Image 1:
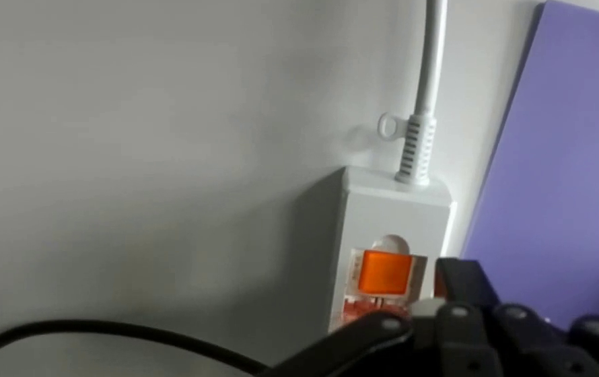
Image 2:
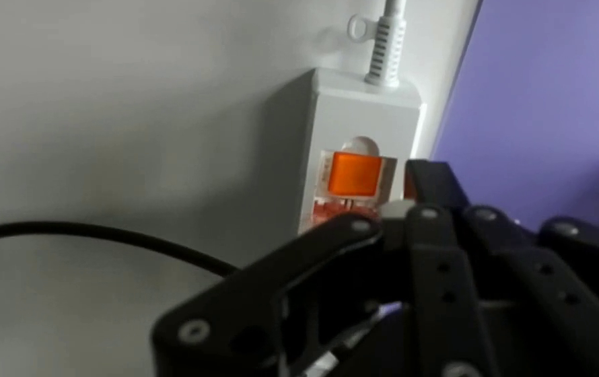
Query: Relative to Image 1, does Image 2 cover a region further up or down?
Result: down
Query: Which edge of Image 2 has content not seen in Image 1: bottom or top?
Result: bottom
